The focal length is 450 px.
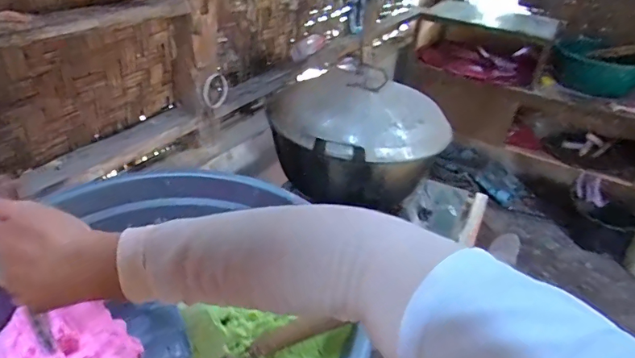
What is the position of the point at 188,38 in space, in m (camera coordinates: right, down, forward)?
(-0.315, -0.343, 1.102)

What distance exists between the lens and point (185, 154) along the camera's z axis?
4.084ft

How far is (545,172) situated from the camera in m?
2.25

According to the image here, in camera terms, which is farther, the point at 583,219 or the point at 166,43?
the point at 583,219

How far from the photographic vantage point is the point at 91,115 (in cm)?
102.4

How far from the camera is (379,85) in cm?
108.8

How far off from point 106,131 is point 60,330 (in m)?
0.69

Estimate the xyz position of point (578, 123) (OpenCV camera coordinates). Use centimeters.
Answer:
(108.8, -23.0, 188.3)

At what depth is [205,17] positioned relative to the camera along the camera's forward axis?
108.9cm

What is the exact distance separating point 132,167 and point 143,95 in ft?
0.63

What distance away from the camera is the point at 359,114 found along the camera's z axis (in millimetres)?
992

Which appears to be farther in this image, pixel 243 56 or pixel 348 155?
pixel 243 56

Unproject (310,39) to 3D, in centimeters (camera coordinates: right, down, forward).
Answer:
(-2.6, -52.1, 169.6)

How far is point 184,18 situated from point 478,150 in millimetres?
1995

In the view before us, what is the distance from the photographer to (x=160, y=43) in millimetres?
1112

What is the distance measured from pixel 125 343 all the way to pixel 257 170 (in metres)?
0.88

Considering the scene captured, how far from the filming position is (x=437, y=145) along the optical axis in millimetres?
1019

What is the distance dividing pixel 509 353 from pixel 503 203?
237.9 centimetres

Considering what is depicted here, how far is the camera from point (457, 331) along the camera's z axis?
222mm

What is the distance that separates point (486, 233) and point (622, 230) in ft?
2.12

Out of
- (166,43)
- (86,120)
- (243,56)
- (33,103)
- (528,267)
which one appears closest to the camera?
(33,103)

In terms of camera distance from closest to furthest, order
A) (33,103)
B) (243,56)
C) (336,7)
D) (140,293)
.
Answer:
1. (140,293)
2. (33,103)
3. (243,56)
4. (336,7)
